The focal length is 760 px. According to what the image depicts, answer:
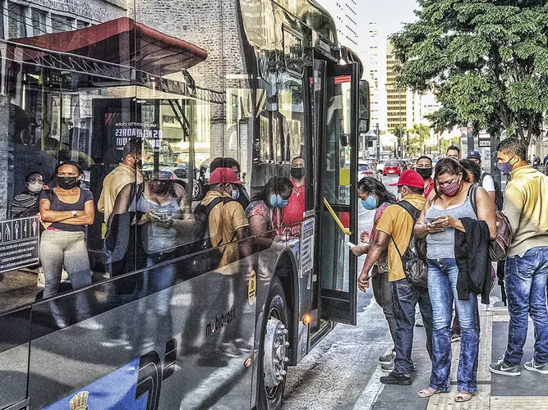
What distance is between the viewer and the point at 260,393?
5.34 metres

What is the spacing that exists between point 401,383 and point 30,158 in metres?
4.61

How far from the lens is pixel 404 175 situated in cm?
655

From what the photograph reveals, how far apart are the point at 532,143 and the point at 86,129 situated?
3333 centimetres

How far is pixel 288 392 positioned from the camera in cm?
646

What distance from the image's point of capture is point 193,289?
12.7ft

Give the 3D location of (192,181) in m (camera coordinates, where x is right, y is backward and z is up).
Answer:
(-0.41, -3.81, 0.12)

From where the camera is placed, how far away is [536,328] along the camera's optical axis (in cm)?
650

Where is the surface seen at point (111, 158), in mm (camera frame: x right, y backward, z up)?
(-662, -3104, 189)

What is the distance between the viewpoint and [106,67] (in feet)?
10.1

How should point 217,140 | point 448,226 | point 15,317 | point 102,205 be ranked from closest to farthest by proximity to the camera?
point 15,317
point 102,205
point 217,140
point 448,226

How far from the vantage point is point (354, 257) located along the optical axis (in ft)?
22.9

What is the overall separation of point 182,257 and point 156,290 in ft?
0.99

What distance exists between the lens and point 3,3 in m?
2.56

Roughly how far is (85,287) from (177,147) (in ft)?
3.18

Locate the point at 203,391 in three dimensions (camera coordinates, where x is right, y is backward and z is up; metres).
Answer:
(-0.38, -4.09, -1.00)

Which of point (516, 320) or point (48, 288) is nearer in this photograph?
point (48, 288)

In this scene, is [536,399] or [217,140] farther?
[536,399]

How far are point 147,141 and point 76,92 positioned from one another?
0.49 meters

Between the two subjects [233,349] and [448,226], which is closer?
[233,349]

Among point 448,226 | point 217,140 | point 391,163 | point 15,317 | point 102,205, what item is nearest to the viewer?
point 15,317

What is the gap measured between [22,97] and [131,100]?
67 centimetres

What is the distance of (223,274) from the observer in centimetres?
433
